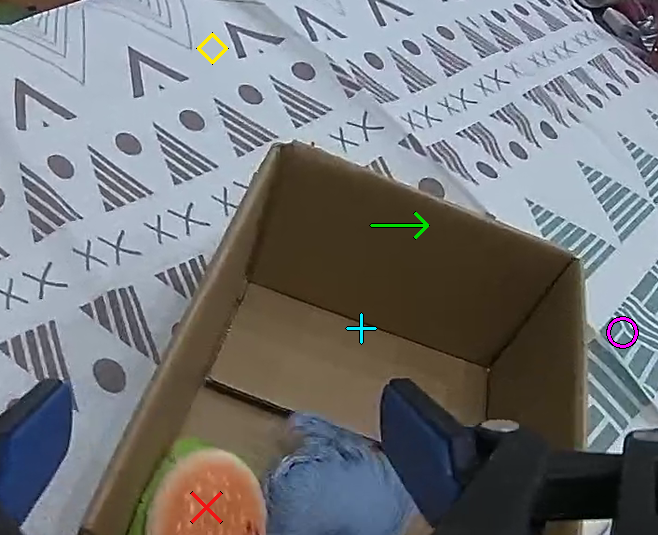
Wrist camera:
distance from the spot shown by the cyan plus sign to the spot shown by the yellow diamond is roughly 22.1 cm
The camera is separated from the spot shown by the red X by 24.3 cm.
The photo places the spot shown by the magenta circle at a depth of 42.0 cm.
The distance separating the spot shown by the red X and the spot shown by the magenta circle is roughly 29.6 cm.
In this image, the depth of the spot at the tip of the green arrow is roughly 31.2 cm.
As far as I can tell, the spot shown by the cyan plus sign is 36.2 cm from the camera.
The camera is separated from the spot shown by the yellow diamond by 45.0 cm.
